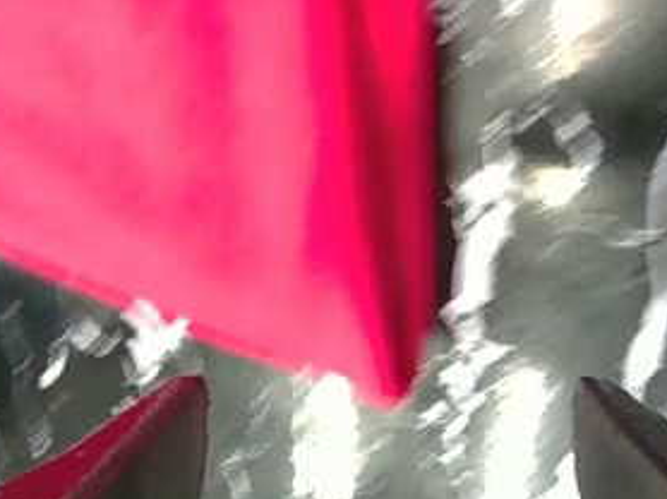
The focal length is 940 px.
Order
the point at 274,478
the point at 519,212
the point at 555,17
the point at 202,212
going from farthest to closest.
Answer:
the point at 274,478 → the point at 202,212 → the point at 519,212 → the point at 555,17

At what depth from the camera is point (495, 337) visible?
18.4 centimetres

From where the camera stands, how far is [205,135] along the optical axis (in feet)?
0.593

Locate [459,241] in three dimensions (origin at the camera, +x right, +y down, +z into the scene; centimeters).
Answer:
(2.4, -0.2, 17.8)

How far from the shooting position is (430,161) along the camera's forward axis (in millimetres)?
170

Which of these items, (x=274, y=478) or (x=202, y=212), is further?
(x=274, y=478)

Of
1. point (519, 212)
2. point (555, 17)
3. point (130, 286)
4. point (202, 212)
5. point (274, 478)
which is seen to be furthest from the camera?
point (274, 478)

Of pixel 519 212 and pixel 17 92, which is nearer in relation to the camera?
pixel 519 212

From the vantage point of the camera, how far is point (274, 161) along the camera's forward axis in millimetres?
172

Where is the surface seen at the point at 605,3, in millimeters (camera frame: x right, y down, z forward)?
(41, -37, 139)

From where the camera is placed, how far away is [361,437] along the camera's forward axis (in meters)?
0.226

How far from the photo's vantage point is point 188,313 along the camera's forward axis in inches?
8.26

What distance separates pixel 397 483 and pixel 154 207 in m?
0.088

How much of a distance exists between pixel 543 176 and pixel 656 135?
0.022 metres

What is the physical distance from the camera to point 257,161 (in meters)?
0.175

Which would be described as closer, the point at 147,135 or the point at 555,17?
the point at 555,17

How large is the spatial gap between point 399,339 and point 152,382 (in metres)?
0.116

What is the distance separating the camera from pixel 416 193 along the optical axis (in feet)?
0.555

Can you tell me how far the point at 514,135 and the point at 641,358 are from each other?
0.046 meters

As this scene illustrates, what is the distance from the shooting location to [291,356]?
0.196 meters

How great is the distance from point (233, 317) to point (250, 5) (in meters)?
0.069

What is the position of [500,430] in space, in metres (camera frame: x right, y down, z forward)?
(0.035, 0.038, 0.195)

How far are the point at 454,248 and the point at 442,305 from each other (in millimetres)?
15
